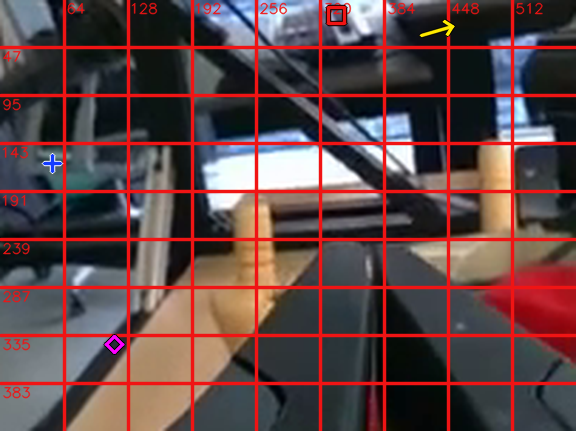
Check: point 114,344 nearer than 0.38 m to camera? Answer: No.
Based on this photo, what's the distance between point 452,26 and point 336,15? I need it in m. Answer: 0.36 m.
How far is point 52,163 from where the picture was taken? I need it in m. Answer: 2.99 m.
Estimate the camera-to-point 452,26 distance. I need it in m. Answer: 1.19 m.
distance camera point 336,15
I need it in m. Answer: 1.51 m.
